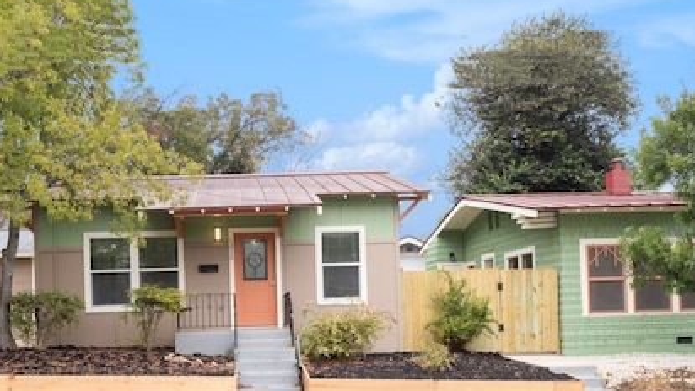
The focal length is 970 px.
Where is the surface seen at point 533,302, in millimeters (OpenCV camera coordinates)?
(3693, 2124, 19520)

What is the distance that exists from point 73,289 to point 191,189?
3.26m

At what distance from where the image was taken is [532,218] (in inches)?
774

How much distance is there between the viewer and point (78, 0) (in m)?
19.2

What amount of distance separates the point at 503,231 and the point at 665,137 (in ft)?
24.6

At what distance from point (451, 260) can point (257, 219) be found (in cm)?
971

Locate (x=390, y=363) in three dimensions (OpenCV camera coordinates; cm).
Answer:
(72, 283, 1650)

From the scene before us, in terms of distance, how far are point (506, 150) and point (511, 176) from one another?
1.28 m

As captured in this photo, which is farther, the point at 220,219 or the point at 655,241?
the point at 220,219

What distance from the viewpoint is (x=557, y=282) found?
63.9ft

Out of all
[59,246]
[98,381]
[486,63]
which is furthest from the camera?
[486,63]

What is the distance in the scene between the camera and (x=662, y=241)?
15.8 metres

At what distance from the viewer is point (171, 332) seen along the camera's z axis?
62.0 feet

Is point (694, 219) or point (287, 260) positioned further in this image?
point (287, 260)

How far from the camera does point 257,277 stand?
19180 mm

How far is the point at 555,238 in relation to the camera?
1962 cm

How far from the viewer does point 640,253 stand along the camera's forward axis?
1590 cm

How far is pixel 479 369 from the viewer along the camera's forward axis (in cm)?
1577

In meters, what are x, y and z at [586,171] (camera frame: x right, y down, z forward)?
(8.87, -0.92, 36.58)

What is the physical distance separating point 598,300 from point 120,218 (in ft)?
31.3

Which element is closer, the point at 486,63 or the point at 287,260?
the point at 287,260

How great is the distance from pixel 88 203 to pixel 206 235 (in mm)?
3162

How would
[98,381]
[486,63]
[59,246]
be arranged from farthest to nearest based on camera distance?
[486,63], [59,246], [98,381]
